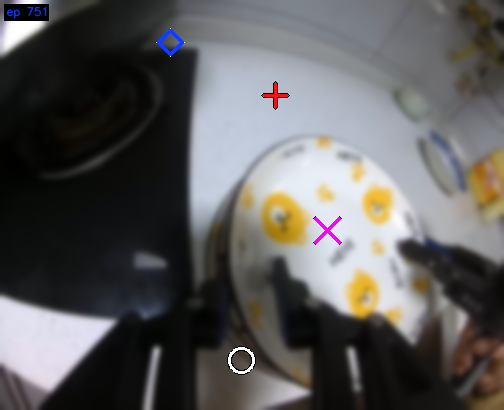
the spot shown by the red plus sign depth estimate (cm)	28.6
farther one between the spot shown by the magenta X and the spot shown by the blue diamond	spot shown by the blue diamond
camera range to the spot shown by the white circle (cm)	13.5
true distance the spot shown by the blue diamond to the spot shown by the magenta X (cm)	43.0
